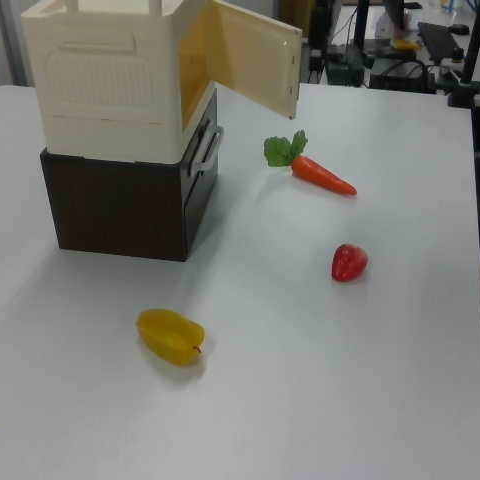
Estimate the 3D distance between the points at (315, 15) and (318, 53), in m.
0.065
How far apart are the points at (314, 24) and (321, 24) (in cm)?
1.1
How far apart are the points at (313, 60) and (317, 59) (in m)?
0.007
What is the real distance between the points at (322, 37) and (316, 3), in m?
0.062
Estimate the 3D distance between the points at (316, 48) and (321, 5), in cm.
6.9
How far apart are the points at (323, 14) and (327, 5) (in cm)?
3.6
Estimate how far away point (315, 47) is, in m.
1.012
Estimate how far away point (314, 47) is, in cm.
101.3
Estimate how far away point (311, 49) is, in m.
1.036
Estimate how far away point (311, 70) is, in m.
1.054
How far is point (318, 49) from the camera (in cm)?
102.4
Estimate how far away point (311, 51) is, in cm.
103.8
